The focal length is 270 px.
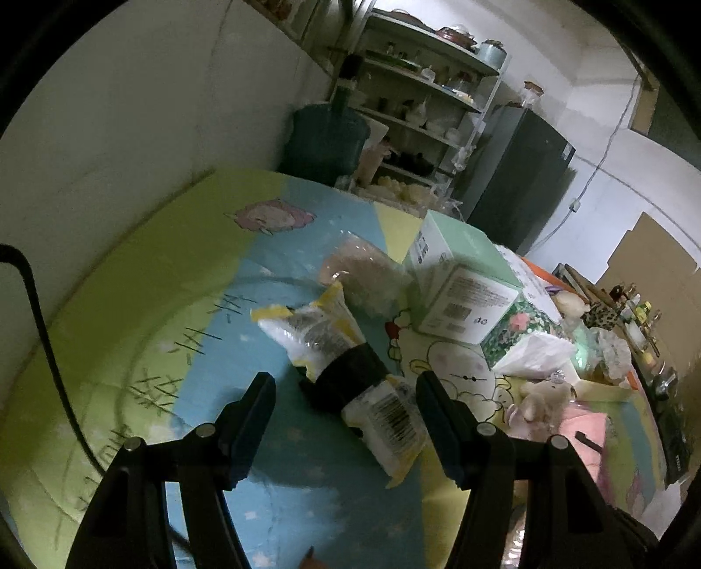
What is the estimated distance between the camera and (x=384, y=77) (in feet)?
4.63

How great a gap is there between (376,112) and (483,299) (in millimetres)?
1831

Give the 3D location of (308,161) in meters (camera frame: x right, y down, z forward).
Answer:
(-0.132, -0.478, 0.795)

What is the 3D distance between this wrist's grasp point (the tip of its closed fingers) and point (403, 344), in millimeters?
68

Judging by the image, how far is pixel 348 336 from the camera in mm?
129

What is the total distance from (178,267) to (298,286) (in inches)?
3.72

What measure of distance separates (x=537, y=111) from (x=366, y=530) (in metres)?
2.68

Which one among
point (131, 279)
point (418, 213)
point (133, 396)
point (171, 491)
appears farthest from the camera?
point (418, 213)

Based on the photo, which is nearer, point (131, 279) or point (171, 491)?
point (171, 491)

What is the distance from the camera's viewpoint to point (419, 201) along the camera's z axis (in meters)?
1.07

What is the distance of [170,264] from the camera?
170 millimetres

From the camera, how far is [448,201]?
1.00 metres

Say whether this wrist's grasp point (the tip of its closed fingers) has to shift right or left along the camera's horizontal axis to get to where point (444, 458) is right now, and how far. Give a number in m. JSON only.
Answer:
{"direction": "right", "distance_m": 0.033}

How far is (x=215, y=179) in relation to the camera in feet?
0.96

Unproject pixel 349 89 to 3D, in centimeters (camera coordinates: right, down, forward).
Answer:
(0.4, -69.8, 65.8)

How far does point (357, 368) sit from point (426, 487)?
0.256 feet

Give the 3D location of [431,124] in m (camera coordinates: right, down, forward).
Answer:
(0.580, -1.257, 1.489)

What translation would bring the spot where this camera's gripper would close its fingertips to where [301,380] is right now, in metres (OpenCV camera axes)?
(-0.025, 0.006, 0.009)

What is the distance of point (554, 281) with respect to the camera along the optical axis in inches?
14.22

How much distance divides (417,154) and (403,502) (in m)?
2.15

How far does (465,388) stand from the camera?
0.17m

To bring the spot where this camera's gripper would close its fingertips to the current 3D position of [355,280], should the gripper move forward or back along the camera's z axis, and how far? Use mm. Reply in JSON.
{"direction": "forward", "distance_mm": 51}

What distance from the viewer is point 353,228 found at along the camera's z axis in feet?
0.95

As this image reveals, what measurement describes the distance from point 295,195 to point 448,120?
6.384 ft

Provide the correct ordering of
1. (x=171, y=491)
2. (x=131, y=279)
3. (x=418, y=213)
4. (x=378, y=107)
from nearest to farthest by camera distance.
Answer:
(x=171, y=491) → (x=131, y=279) → (x=418, y=213) → (x=378, y=107)

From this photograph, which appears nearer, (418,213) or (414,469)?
(414,469)

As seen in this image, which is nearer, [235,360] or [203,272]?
[235,360]
